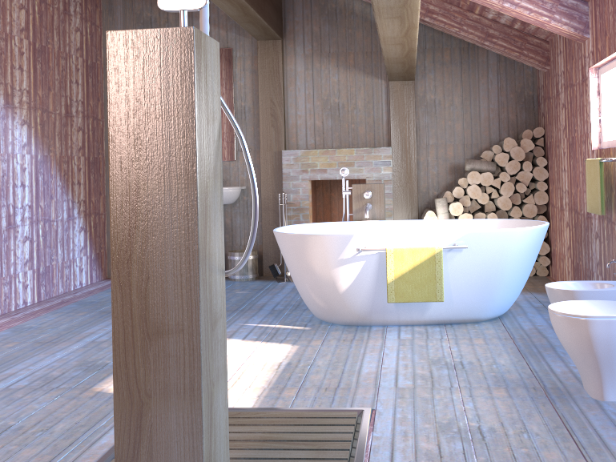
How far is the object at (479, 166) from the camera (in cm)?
692.3
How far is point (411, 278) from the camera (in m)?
4.597
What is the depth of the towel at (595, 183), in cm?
463.8
